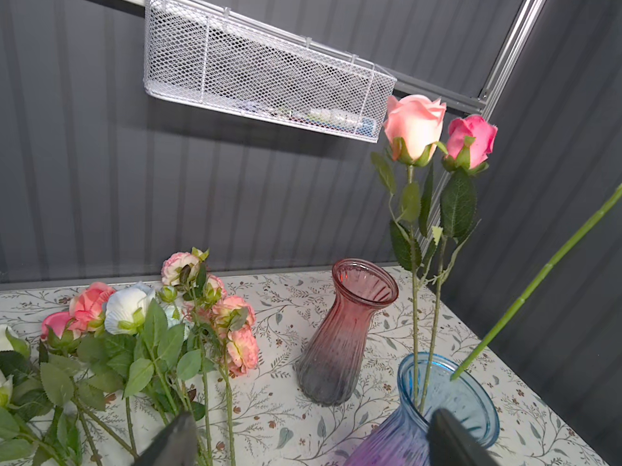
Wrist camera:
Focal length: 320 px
Vector, fingertips to the vase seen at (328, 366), camera axes x right, y down, z forward, inches.
=> [1.0, 4.8, 15.4]
camera frame (x right, y down, z forward): where is the white rose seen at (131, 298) relative to the fingertip point, in inches?
=> [-10.1, 0.9, 14.4]
